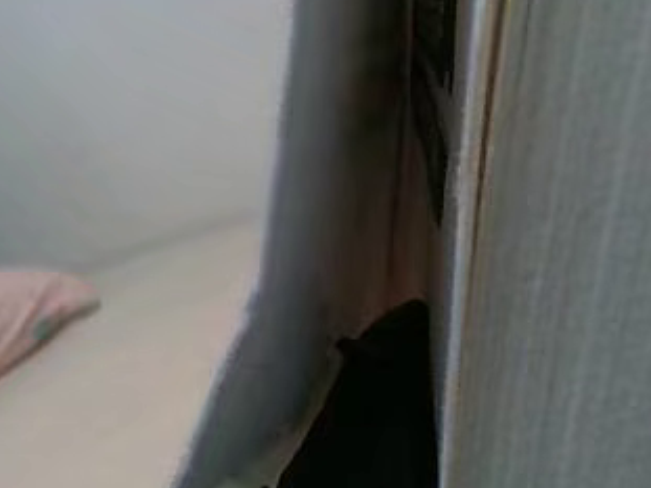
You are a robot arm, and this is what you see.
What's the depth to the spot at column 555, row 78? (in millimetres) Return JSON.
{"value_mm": 54}

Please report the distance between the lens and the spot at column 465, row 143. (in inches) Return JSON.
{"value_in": 2.3}

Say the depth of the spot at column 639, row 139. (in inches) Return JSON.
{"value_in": 2.2}

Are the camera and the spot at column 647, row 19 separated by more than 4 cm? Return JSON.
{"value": true}

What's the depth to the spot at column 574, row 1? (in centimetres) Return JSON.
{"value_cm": 5.2}

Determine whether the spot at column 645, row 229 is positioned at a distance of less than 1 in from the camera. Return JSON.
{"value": false}

